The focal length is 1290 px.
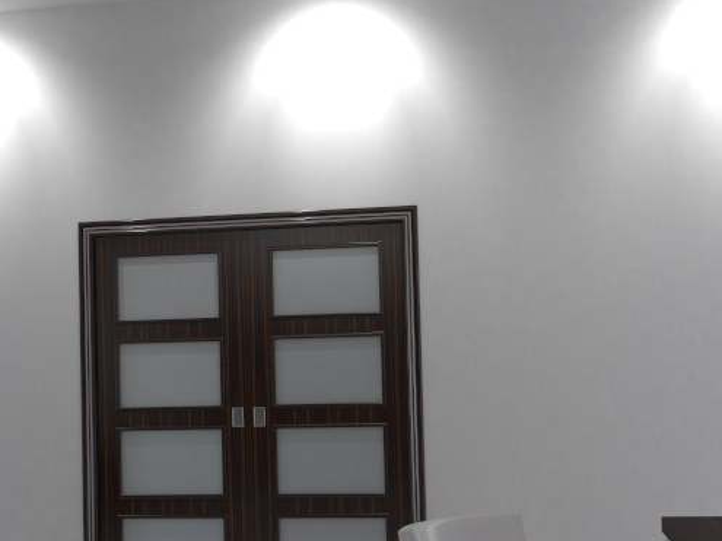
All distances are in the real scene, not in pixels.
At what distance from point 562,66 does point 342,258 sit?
4.66ft

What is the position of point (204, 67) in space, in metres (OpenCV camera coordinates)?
(-0.80, -1.04, 6.65)

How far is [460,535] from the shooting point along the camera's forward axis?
3.69m

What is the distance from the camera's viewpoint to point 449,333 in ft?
21.0

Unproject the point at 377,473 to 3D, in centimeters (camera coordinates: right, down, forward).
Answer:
(8, 101, 641)

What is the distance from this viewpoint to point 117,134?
668 centimetres

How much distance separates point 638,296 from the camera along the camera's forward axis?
6.29 metres

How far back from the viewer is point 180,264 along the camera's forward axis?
6626 millimetres

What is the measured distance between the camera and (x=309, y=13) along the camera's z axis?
260 inches

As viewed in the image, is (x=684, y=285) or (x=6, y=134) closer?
(x=684, y=285)

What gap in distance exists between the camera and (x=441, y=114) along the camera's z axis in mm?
6482

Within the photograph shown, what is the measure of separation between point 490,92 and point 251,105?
120 centimetres

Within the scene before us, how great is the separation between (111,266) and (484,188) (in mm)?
1947

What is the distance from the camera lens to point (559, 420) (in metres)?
6.29

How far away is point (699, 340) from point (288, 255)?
2026 millimetres

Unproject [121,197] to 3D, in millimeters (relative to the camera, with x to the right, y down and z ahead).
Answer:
(-1241, -379, 6656)

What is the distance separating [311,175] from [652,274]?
173 cm

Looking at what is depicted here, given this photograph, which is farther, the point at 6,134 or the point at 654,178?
the point at 6,134

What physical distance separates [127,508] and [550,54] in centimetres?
310

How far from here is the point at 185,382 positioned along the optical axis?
21.6ft
